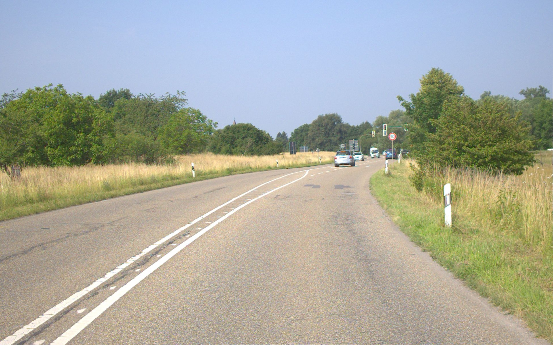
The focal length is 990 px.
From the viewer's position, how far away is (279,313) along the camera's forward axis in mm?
9684

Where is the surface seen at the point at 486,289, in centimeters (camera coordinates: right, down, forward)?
(242, 137, 1125)

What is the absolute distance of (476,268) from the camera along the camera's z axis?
12.6 metres

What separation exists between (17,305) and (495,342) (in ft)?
15.7

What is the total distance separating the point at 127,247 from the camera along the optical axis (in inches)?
637

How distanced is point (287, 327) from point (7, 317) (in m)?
2.66

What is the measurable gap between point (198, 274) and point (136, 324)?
3.81 meters

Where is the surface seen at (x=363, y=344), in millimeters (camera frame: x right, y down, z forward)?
(739, 1453, 8209)

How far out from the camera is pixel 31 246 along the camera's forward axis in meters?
16.1

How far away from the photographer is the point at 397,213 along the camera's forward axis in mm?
25182

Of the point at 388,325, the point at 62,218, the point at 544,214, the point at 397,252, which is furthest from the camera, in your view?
the point at 62,218

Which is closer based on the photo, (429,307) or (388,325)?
(388,325)

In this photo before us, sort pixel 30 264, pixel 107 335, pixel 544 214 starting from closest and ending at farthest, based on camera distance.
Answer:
1. pixel 107 335
2. pixel 30 264
3. pixel 544 214

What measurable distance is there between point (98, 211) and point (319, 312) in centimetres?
1662

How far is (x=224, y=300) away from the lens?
1053 cm

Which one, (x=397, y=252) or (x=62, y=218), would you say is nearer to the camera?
(x=397, y=252)

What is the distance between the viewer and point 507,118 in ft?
120

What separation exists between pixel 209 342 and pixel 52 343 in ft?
4.22

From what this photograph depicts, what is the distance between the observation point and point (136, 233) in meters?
18.8

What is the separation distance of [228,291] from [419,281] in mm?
2737

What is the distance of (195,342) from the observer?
8.25 meters

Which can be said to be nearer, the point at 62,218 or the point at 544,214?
the point at 544,214

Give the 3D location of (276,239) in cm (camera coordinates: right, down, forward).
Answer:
(4, 129, 1810)
